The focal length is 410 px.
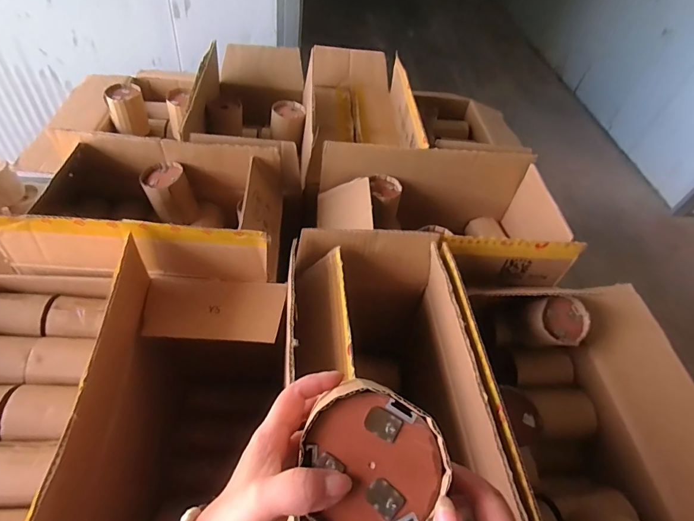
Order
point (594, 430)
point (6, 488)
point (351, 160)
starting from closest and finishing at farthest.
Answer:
1. point (6, 488)
2. point (594, 430)
3. point (351, 160)

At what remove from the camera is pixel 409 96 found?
1014mm

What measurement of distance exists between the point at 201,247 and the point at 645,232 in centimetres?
210.6

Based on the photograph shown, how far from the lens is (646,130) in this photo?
7.349ft

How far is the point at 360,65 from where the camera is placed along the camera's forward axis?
122.9 cm

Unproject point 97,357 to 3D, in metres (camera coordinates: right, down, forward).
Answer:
(-0.314, 0.122, 0.502)

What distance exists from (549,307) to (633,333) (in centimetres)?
12.8

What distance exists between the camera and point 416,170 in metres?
0.893

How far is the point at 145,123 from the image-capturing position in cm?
102.2

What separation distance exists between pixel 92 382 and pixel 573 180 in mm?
2473

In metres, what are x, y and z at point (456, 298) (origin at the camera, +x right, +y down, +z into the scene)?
(0.159, 0.056, 0.616)

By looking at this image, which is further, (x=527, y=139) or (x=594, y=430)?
(x=527, y=139)

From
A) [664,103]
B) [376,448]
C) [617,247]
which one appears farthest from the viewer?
[664,103]

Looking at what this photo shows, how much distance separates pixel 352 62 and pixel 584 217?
4.840 ft

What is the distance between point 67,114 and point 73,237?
0.598 metres

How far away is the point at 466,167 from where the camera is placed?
89.3cm

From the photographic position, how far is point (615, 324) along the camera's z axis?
71.7 centimetres

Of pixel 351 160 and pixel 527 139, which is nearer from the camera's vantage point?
pixel 351 160

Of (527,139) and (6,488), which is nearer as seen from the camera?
(6,488)

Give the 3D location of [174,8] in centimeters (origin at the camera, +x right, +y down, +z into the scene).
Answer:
(-54.7, -79.9, 126.9)

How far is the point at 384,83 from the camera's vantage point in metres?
1.233

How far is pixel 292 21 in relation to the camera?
1317 mm

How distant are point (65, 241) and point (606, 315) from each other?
0.913m
